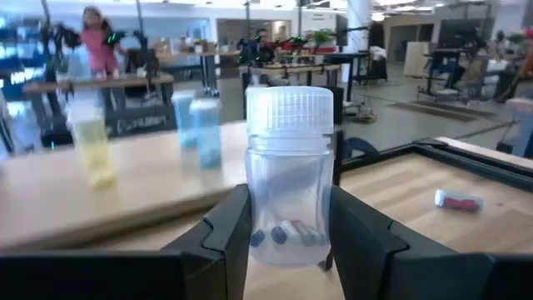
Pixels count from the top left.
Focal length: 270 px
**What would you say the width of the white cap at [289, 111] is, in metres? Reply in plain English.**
The white cap at [289, 111] is approximately 0.016 m in width.

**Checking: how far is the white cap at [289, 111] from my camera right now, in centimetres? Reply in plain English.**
From where the picture was taken, the white cap at [289, 111] is about 9.1 cm away.

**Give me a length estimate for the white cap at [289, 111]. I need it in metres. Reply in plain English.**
The estimate for the length of the white cap at [289, 111] is 0.031 m.

